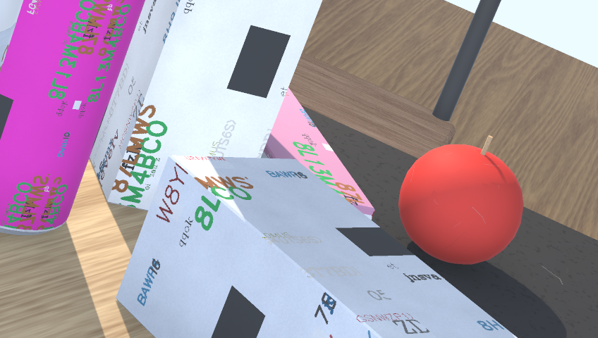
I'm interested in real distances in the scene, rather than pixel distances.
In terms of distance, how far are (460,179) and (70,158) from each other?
22.1 centimetres

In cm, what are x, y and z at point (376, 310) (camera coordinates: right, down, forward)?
(2.9, 5.2, 65.8)

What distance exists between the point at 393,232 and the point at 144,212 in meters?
0.154

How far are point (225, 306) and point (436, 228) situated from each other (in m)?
0.221

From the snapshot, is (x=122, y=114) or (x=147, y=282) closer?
(x=147, y=282)

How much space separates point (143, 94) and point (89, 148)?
0.187 feet

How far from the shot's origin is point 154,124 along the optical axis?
0.823m

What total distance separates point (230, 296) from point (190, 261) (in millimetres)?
27

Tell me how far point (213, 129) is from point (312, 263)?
0.172 m

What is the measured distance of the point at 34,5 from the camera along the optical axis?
0.725m

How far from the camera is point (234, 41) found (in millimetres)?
815

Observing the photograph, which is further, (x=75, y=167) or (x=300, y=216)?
(x=75, y=167)

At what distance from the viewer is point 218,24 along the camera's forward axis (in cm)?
80.9

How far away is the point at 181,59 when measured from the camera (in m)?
0.812

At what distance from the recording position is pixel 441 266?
0.915 meters

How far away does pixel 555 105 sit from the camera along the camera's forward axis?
4.715 meters

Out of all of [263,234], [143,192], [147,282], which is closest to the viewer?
[263,234]

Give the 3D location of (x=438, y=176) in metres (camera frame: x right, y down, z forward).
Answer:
(0.070, 0.004, 0.895)

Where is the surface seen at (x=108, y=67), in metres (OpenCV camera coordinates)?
(-0.080, -0.043, 0.749)

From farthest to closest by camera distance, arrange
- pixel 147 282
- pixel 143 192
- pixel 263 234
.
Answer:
pixel 143 192 > pixel 147 282 > pixel 263 234

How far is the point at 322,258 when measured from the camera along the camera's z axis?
2.245ft

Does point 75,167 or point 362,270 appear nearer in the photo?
point 362,270

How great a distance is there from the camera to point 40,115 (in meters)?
0.742
